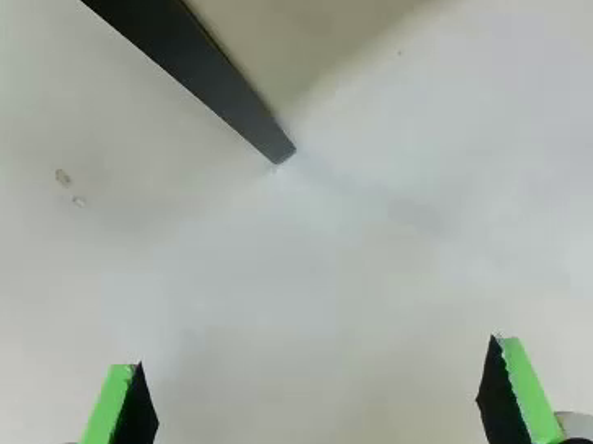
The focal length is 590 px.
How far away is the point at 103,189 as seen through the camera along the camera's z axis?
0.252 m

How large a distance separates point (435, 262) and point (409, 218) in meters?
0.021

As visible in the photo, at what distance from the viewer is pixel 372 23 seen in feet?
0.797

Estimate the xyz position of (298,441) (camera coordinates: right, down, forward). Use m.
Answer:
(0.002, 0.092, 0.236)

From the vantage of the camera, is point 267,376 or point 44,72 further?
point 44,72

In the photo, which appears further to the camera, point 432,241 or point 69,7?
point 69,7

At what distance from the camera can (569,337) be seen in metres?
0.226

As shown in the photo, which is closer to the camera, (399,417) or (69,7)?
(399,417)

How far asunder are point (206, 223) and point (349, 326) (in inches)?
2.88

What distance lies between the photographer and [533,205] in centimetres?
23.1

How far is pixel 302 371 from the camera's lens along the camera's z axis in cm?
23.8

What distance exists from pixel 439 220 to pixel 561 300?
0.203ft

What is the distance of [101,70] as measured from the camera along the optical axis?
10.06 inches

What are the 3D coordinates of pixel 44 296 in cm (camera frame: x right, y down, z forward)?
(-11.5, 3.5, 25.3)

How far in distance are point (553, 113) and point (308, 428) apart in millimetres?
167

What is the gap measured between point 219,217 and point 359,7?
0.109m

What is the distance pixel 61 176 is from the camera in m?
0.255

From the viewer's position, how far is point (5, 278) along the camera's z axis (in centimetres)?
25.6

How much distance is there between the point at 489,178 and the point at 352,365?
0.309ft

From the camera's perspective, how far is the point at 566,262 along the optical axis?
22.8 centimetres

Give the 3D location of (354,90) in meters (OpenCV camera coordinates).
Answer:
(0.025, -0.055, 0.242)
